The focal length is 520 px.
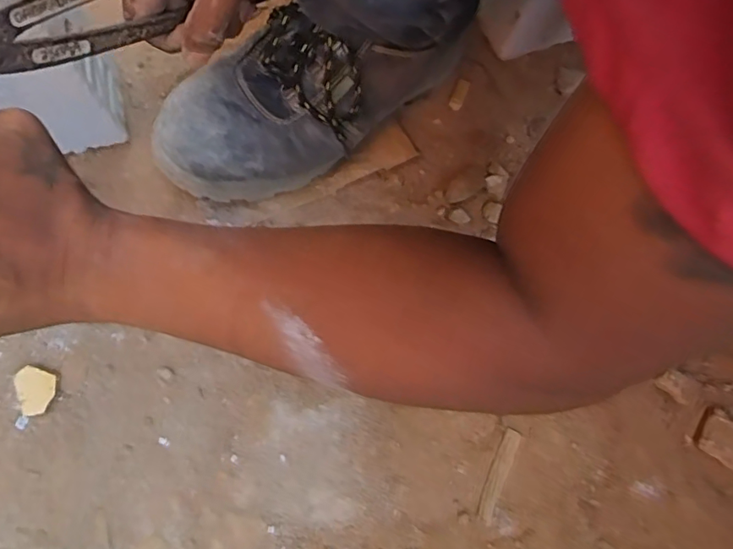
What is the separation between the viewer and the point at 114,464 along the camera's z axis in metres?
0.344

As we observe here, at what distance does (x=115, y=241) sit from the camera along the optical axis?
214 mm

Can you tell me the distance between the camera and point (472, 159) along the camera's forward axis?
432 millimetres

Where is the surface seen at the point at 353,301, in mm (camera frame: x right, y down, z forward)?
(-5, 10, 192)

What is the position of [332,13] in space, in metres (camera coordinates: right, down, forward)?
(-0.018, -0.133, 0.266)

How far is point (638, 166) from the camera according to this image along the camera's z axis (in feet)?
0.417

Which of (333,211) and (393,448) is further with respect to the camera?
(333,211)

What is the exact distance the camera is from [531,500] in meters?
0.357

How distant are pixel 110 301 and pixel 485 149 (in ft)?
1.067

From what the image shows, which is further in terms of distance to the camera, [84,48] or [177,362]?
[177,362]

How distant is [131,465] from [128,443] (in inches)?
0.60

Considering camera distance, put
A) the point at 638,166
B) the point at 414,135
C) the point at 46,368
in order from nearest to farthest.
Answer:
the point at 638,166 → the point at 46,368 → the point at 414,135

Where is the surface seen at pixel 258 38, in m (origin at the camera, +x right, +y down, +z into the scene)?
(-0.079, -0.171, 0.374)

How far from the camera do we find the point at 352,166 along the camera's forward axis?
0.422 m

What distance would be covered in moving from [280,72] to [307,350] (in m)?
0.241

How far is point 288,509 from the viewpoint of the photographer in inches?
13.35

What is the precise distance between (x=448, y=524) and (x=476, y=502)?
0.083ft

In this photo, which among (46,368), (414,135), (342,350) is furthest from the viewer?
(414,135)

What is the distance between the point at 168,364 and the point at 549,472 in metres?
0.282

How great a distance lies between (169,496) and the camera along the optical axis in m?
0.340

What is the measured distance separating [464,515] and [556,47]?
39.8 cm

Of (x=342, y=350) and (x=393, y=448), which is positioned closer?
(x=342, y=350)

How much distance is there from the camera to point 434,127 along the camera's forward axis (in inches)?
17.32
